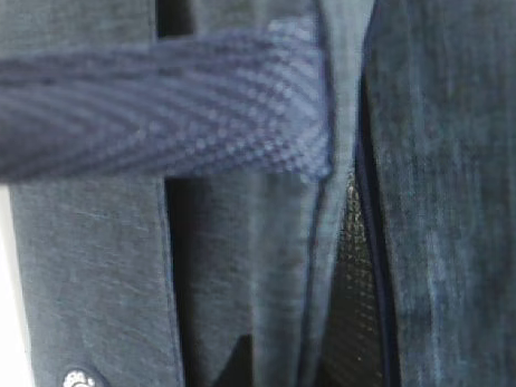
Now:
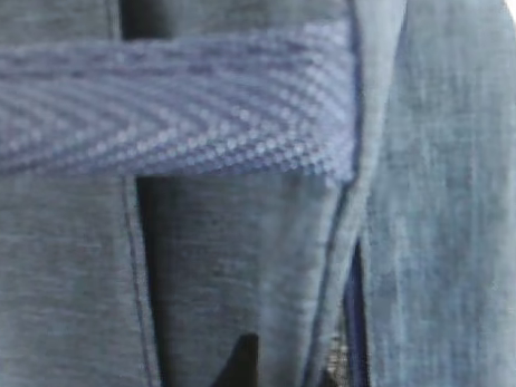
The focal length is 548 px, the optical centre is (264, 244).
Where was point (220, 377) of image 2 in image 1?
on the gripper
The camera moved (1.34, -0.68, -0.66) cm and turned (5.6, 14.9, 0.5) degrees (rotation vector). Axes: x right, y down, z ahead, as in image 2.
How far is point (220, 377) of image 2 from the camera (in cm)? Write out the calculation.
Match in image 1: it moves with the camera, so can't triangulate
Depth by eye ≈ 10.0 cm
